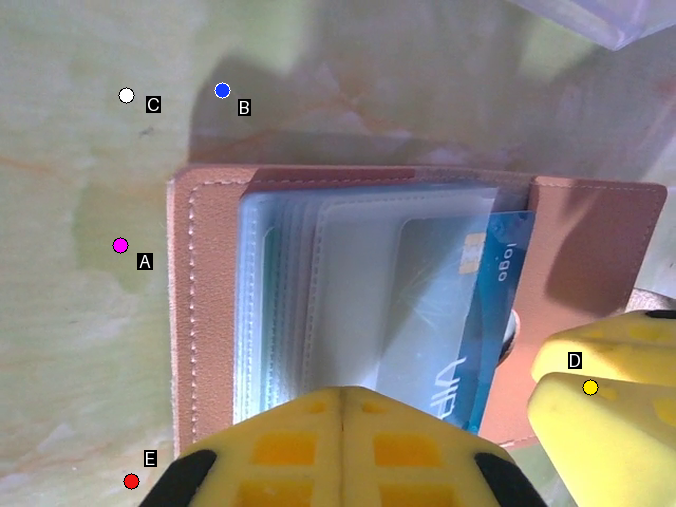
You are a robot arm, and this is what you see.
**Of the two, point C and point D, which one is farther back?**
Point D

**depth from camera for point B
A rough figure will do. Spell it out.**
Three inches

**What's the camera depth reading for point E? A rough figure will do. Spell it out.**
Four inches

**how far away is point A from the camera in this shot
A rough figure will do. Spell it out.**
Three inches

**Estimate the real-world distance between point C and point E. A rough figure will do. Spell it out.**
Three inches

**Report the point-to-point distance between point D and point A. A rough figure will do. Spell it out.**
Four inches

